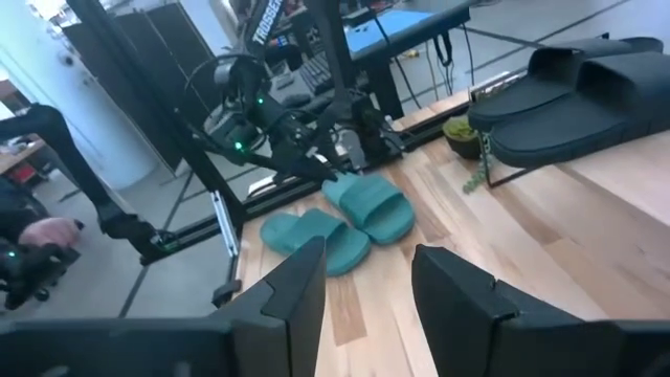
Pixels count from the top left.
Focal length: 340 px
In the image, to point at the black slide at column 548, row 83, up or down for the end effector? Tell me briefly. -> Up, in the camera frame.
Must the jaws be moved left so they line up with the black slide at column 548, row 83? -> no
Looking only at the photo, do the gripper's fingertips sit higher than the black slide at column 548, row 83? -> No.
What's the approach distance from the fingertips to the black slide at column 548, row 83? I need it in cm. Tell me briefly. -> The black slide at column 548, row 83 is 36.1 centimetres ahead.
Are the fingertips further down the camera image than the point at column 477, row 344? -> No.
